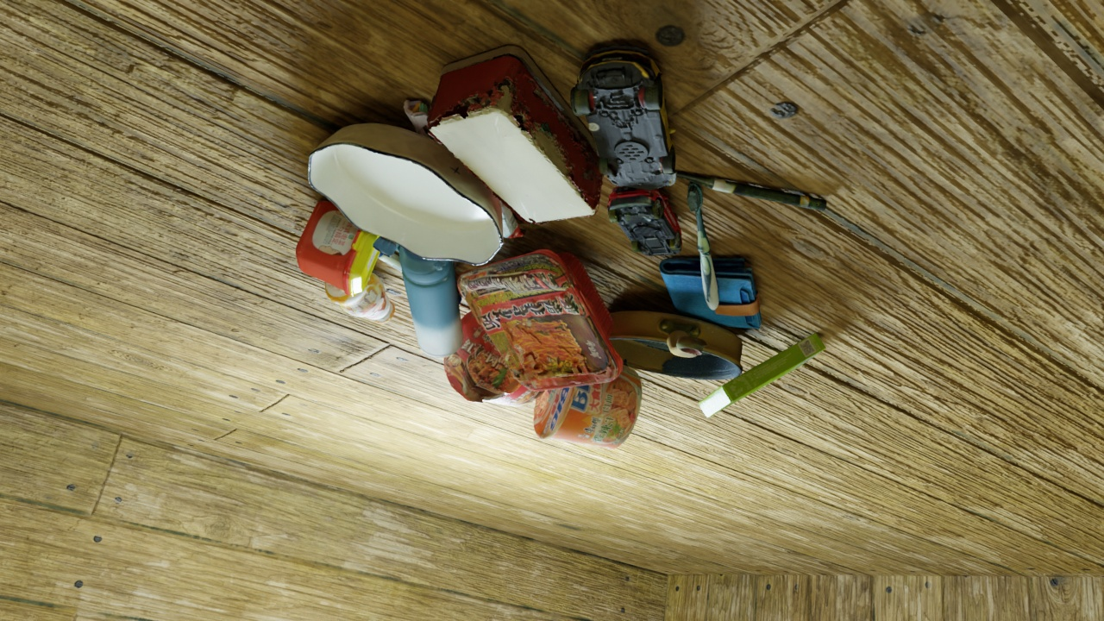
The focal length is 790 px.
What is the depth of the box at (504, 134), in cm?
68.6
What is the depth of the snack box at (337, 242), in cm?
89.9
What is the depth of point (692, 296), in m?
0.904
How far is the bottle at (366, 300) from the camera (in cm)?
105.2
